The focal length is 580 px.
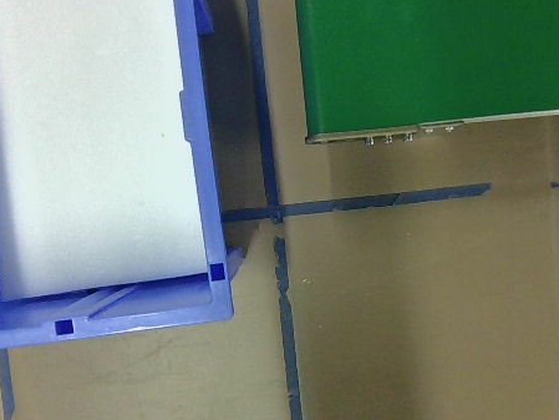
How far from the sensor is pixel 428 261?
0.48 metres

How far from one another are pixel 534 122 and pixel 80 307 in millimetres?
384

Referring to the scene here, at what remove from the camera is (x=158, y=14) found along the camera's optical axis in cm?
45.3

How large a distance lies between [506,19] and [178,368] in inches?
14.63

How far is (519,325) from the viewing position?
1.573 ft

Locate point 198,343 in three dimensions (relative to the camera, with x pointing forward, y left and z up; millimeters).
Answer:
(484, 68, -113)

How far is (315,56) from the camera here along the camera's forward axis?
0.41 m

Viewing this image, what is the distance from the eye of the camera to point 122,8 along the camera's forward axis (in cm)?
45.4

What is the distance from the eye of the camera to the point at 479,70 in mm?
411

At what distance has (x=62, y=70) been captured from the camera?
454 mm

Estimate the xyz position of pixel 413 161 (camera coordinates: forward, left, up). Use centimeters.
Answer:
(48.2, -11.3, 4.1)

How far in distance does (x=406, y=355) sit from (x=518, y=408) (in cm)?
10.7

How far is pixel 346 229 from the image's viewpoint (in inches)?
18.98

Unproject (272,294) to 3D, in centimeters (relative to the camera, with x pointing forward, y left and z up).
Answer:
(48.3, 0.6, -7.1)

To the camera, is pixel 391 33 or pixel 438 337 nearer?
pixel 391 33

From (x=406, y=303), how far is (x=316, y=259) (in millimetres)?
85

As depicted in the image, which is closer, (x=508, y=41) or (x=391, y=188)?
(x=508, y=41)

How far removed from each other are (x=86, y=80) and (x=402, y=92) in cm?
23.9

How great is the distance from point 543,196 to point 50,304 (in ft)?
1.32

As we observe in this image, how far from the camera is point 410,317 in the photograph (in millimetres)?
481

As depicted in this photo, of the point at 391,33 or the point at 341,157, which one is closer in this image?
the point at 391,33
